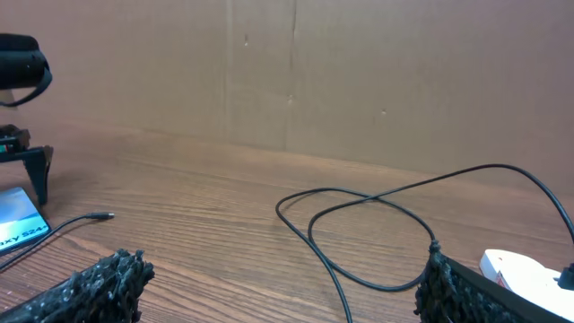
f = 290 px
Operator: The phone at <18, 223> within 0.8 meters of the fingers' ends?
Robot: yes
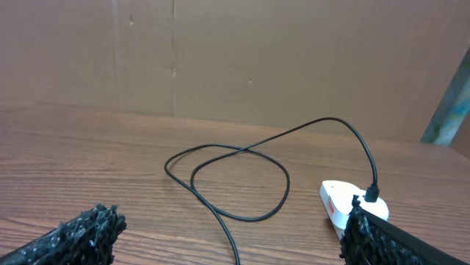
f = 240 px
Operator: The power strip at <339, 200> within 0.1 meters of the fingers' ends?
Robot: no
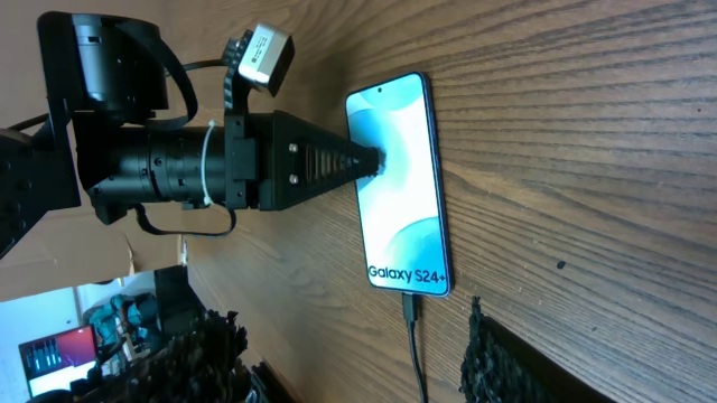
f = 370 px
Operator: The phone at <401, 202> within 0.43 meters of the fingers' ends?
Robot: yes
